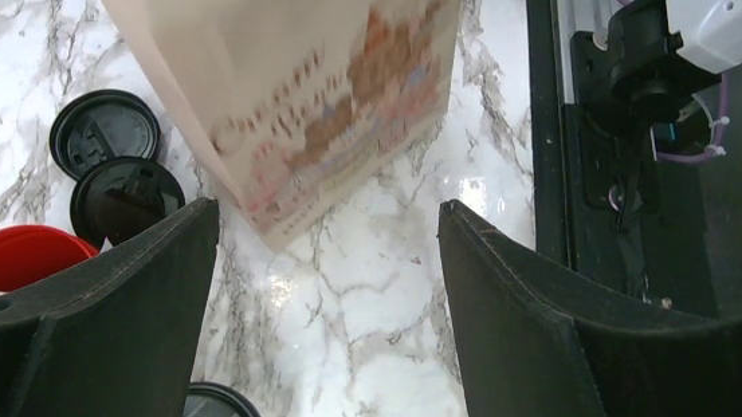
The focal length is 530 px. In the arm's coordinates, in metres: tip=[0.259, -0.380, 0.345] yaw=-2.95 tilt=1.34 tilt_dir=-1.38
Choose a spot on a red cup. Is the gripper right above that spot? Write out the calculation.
Red cup: at (16, 256)
Going straight down, the gripper lands at: (333, 342)
Gap right in the picture: about -0.202 m
Gap up in the picture: about 0.035 m
Picture right, in the arm's axes = (cos(yaw), sin(yaw)) = (cos(-2.95), sin(-2.95)) = (-0.982, -0.190)
Picture up, in the arm's axes = (-sin(yaw), cos(yaw)) = (0.190, -0.982)
Move = gap right * picture right + gap up * picture up = -0.202 * (-0.982, -0.190) + 0.035 * (0.190, -0.982) = (0.205, 0.004) m
New position = tip + move = (0.259, -0.380) + (0.205, 0.004) = (0.464, -0.376) m
Length of the move = sqrt(0.205^2 + 0.004^2) = 0.205 m
Lined up (within 0.02 m)? 0.205 >= 0.02, so no
